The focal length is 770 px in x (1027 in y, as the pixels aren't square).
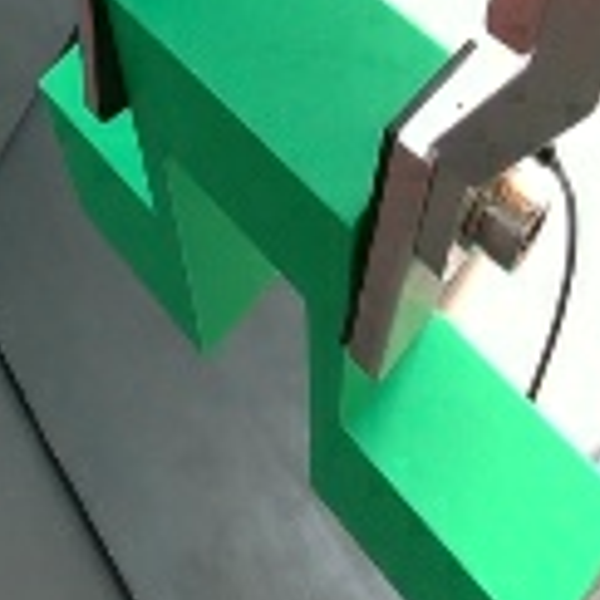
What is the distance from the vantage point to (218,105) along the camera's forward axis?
0.131m

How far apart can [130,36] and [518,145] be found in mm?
76

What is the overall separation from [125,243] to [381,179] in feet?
0.386

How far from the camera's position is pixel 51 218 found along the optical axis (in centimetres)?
58.8

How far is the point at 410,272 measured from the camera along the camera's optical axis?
0.118 m

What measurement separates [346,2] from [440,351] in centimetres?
6.1

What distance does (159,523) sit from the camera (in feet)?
1.600

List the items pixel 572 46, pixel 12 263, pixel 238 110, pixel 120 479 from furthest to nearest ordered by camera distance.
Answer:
pixel 12 263 > pixel 120 479 > pixel 238 110 > pixel 572 46

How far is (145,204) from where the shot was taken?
19.2 centimetres

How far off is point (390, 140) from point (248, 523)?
404 mm

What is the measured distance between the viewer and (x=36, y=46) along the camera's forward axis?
644 millimetres

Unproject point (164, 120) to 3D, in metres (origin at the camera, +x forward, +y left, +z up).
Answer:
(0.150, 0.027, 0.026)

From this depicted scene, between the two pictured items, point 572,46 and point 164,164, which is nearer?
point 572,46

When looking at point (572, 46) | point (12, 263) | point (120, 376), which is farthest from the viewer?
point (12, 263)

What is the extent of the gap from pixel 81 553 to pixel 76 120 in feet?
1.054

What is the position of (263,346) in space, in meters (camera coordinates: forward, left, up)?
(0.547, 0.027, -0.025)

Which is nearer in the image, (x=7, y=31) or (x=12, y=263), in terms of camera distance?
(x=12, y=263)

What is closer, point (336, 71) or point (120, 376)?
point (336, 71)

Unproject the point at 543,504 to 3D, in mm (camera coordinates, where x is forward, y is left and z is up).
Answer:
(158, -47, -30)

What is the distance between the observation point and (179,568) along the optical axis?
1.560 feet

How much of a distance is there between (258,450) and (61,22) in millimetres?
354

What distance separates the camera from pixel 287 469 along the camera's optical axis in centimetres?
50.7

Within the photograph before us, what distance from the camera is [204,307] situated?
0.670ft
